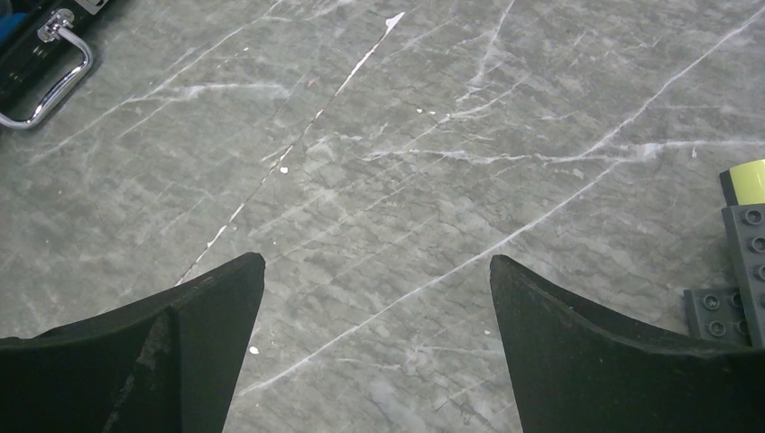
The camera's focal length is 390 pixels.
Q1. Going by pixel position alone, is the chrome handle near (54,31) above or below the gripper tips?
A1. above

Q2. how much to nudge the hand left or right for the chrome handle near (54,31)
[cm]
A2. left: 29.8 cm

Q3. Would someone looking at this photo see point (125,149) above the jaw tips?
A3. yes

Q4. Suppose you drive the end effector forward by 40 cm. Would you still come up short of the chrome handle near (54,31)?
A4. no

